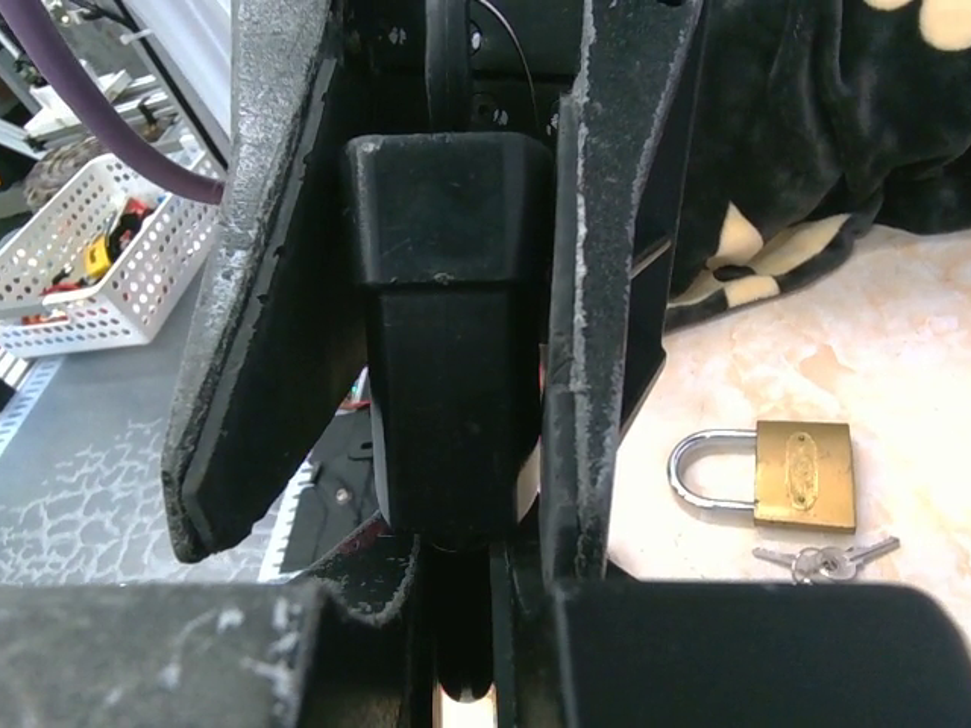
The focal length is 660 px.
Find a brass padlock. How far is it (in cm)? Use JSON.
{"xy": [803, 489], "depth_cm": 35.6}
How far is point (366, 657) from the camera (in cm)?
4.2
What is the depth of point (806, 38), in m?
0.389
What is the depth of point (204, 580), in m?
0.451
